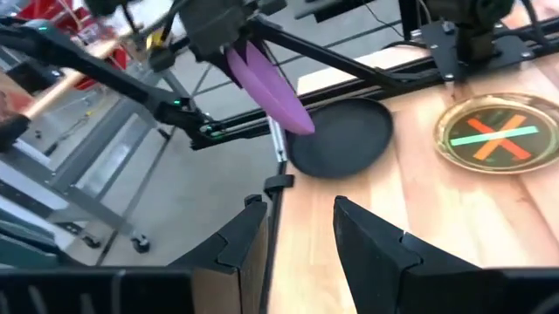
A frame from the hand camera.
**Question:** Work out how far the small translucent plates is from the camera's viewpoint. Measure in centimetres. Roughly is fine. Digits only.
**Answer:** not in view

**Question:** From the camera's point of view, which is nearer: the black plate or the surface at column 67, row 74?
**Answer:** black plate

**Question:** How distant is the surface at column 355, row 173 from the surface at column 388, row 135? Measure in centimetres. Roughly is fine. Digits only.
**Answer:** 9

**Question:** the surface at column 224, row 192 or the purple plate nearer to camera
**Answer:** purple plate

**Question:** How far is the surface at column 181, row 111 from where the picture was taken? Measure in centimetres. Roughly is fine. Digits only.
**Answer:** 66

